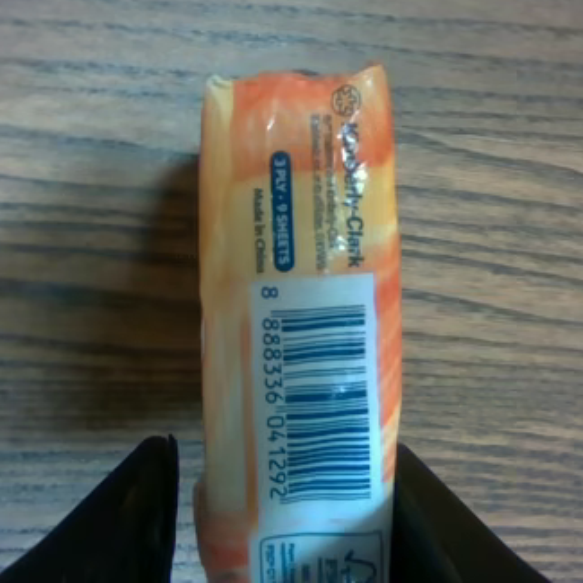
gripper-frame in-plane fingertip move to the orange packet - Right: 0.3 cm and up: 3.7 cm
